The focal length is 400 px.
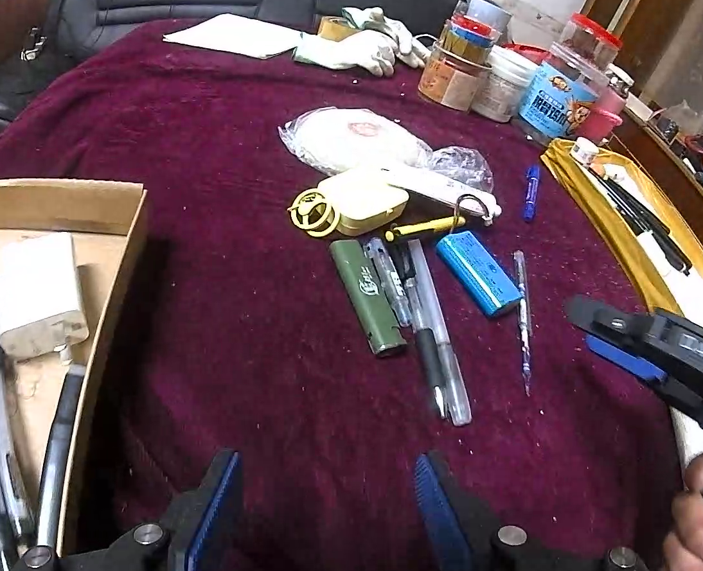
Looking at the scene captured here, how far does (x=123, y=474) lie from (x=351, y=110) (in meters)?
0.344

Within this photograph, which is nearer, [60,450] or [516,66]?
[60,450]

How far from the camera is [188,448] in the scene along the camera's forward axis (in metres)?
0.153

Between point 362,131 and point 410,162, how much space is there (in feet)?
0.169

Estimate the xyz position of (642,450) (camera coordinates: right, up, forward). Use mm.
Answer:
(235, -117, 230)

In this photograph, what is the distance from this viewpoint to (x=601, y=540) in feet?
0.572

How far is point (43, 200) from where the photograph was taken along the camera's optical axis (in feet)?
0.598

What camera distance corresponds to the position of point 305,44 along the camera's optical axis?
473 millimetres

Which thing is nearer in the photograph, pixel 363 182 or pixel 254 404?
pixel 254 404

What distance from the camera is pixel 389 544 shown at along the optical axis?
0.150m

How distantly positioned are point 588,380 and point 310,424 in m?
0.217

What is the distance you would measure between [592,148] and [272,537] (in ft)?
1.876

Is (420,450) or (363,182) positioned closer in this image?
(420,450)

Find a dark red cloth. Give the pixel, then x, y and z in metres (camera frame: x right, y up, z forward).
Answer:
(220, 182), at (-0.095, 0.079, 0.276)

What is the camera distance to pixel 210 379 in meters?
0.178

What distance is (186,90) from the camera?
0.366 m

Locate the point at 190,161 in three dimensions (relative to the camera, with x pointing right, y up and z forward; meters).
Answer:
(-0.124, 0.102, 0.284)

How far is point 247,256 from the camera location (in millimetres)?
236
